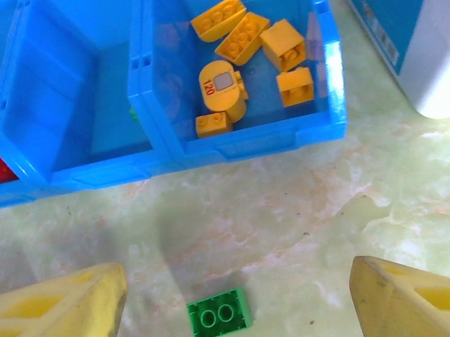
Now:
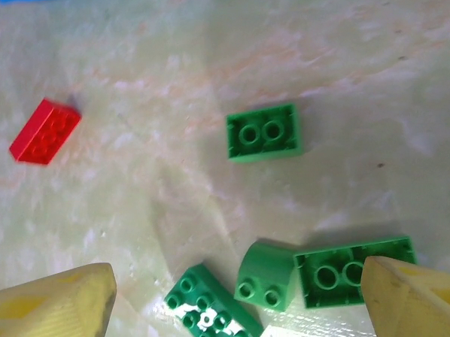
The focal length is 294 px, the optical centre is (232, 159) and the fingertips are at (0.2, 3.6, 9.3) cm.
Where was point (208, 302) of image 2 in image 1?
out of view
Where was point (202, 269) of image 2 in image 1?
out of view
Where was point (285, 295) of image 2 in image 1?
out of view
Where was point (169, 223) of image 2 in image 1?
out of view
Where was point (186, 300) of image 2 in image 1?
out of view
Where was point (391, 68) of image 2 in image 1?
[300, 242]
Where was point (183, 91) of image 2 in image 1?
[147, 276]
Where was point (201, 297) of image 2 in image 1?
out of view
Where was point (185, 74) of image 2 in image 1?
[146, 260]
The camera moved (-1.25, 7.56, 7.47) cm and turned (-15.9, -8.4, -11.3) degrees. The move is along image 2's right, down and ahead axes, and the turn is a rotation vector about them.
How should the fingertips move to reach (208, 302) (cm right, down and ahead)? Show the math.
Match in image 1: out of view, so can't triangulate
Depth ≈ 18.9 cm
Right of the camera = (x - centre x) * depth / focal length = (208 - 232) * 18.9 / 294 = -1.5 cm
Down from the camera = (y - centre y) * depth / focal length = (302 - 159) * 18.9 / 294 = 9.2 cm
Offset = (right, down, depth) - fingertips = (-1.5, 9.2, 18.9) - (0.2, 3.6, 9.3) = (-1.7, 5.6, 9.6) cm
Between the fingers? no
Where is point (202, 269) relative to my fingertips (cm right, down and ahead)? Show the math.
Match in image 1: out of view, so can't triangulate
Depth ≈ 21.1 cm
Right of the camera = (x - centre x) * depth / focal length = (202 - 232) * 21.1 / 294 = -2.2 cm
Down from the camera = (y - centre y) * depth / focal length = (269 - 159) * 21.1 / 294 = 7.9 cm
Offset = (right, down, depth) - fingertips = (-2.2, 7.9, 21.1) - (0.2, 3.6, 9.3) = (-2.4, 4.3, 11.8) cm
Between the fingers? no
